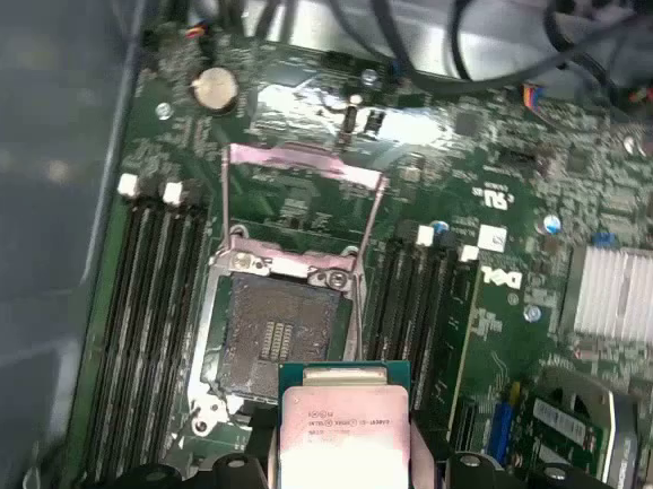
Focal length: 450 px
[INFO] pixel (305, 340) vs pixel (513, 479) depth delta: 4.3 inches
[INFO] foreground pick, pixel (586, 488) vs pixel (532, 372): pixel (586, 488)
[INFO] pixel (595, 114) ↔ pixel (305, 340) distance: 7.3 inches
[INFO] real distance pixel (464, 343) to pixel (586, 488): 3.7 inches
